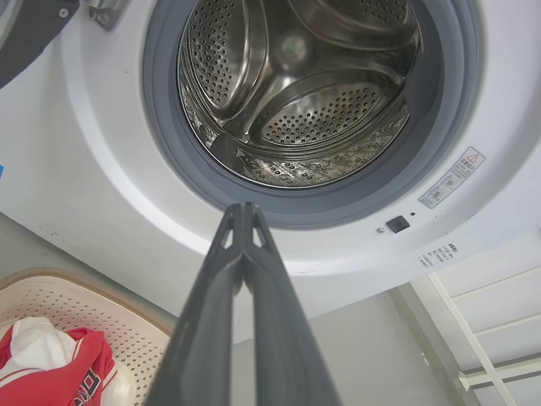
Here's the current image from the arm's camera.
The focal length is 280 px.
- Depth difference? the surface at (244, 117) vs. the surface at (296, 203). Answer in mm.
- 290 mm
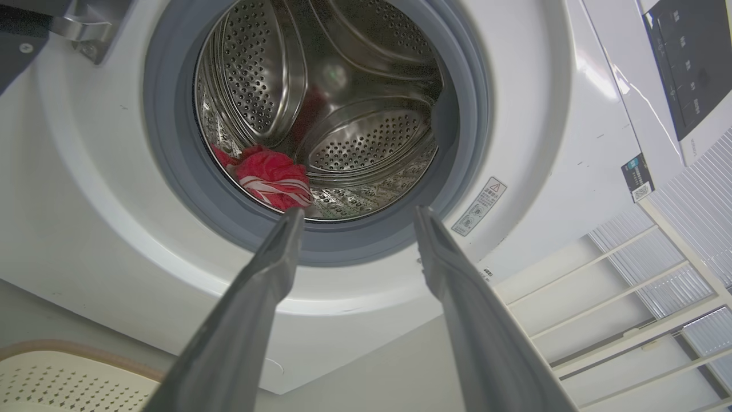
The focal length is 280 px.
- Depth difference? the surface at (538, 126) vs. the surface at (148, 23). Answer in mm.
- 55 mm
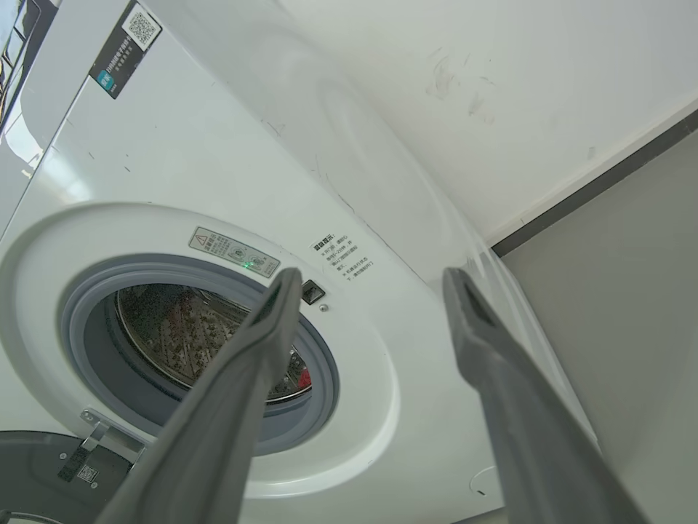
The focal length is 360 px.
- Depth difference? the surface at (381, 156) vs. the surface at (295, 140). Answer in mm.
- 216 mm
